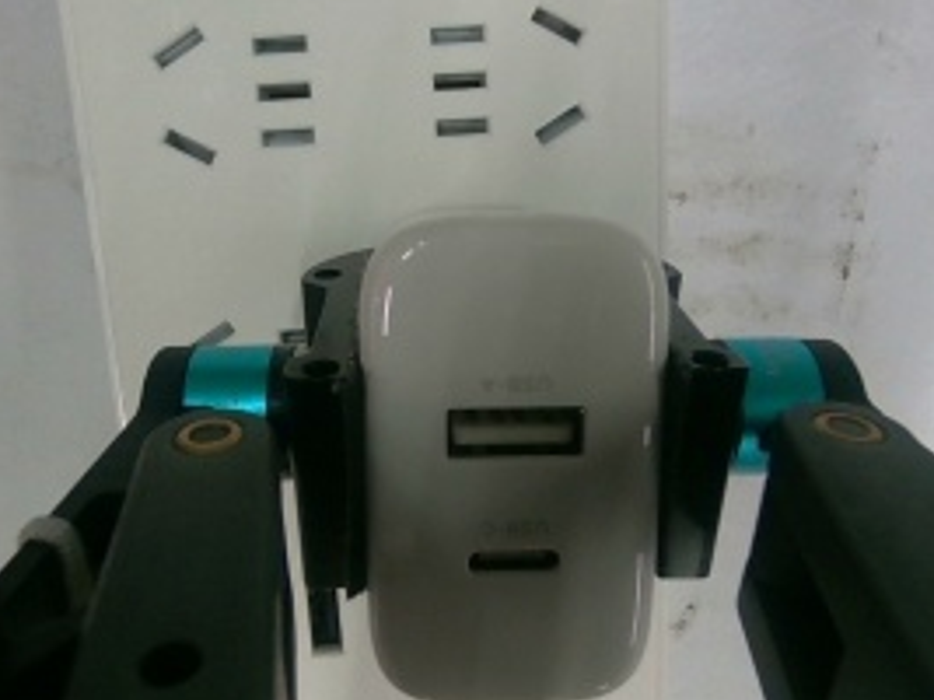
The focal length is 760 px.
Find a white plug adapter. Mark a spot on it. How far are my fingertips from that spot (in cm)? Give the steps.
Where the fingertips would meet: at (482, 400), depth ≈ 11.2 cm
White plug adapter: at (512, 302), depth ≈ 8.6 cm
Ahead = object depth - fingertip depth = 8.6 - 11.2 = -2.6 cm
Right of the fingertips ≈ 0.1 cm
Down from the fingertips ≈ -1.3 cm
Total distance = √(ahead² + right² + down²) = √((-2.6)² + 0.1² + (-1.3)²) = 2.9 cm
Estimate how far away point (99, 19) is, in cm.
10.5
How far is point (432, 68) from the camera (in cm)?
10.8
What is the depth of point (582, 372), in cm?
8.7
